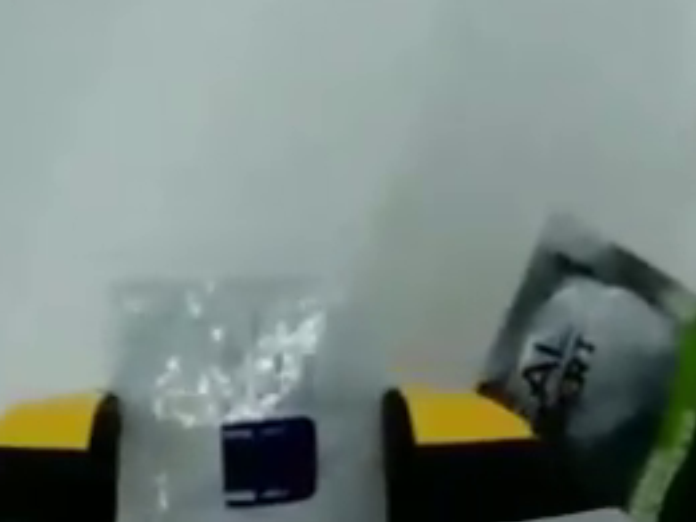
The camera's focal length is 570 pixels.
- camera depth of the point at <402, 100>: 142 mm
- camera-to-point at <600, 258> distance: 150 mm
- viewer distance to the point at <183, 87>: 132 mm
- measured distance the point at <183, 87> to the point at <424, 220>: 69 mm
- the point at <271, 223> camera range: 134 mm
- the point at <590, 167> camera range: 152 mm
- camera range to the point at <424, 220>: 141 mm
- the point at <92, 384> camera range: 123 mm
